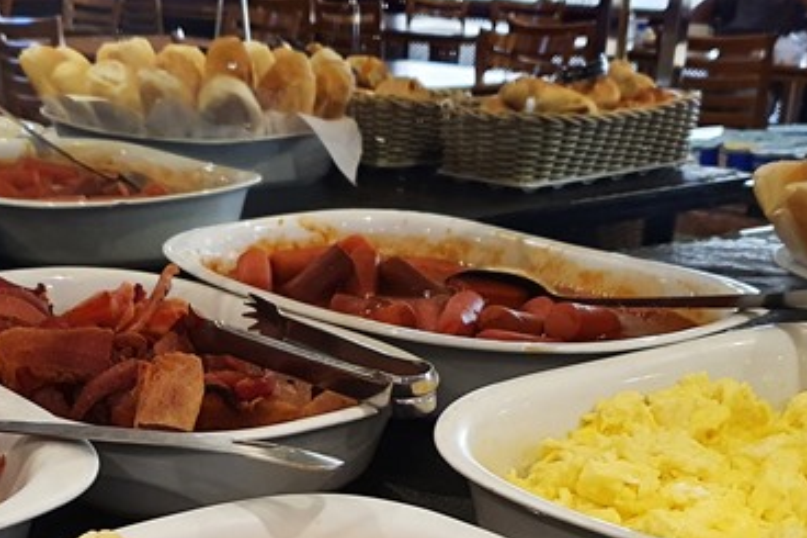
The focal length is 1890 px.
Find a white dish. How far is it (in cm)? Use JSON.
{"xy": [476, 251], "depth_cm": 116.8}
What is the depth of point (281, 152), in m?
1.418
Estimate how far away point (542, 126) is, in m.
1.348
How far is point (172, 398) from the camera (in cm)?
81.9
